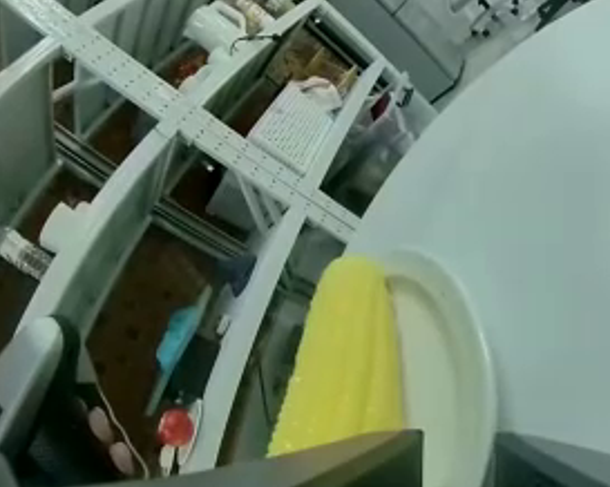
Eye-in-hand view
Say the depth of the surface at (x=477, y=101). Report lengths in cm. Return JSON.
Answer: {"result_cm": 24.4}
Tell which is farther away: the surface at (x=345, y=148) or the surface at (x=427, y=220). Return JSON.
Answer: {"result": "surface at (x=345, y=148)"}
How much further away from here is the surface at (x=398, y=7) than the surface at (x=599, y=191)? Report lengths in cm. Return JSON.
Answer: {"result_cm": 184.9}
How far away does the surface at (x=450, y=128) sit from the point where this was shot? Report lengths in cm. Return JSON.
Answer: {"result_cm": 26.0}
